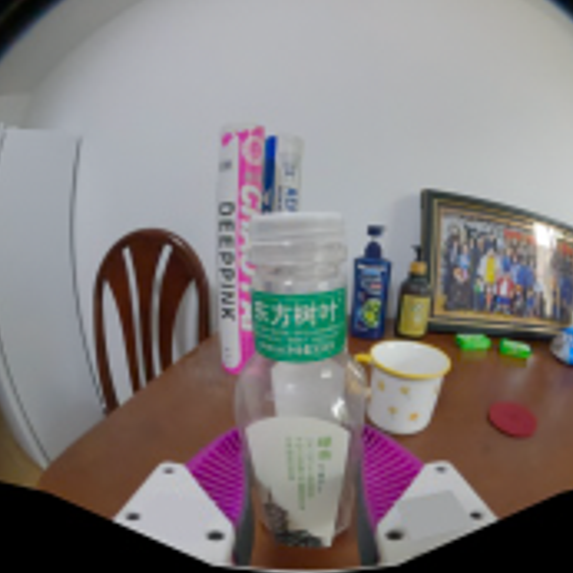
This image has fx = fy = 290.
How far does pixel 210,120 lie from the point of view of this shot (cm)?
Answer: 74 centimeters
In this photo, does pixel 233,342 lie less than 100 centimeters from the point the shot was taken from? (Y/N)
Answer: Y
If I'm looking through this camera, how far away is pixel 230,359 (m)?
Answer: 0.44 meters
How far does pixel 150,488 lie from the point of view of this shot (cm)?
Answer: 7 centimeters
